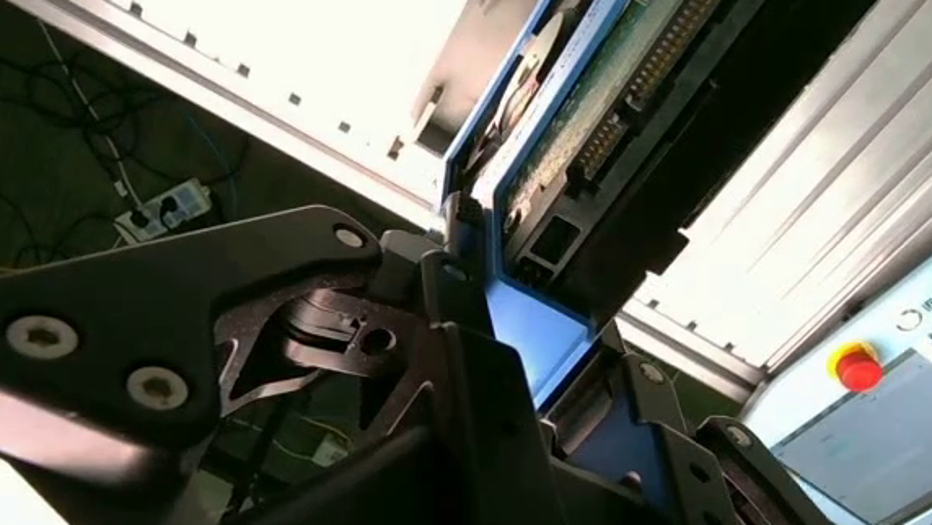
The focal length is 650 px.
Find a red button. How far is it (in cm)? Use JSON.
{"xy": [861, 370], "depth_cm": 47.4}
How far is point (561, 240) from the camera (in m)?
0.13
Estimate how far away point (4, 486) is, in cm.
6.5
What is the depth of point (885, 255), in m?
0.48
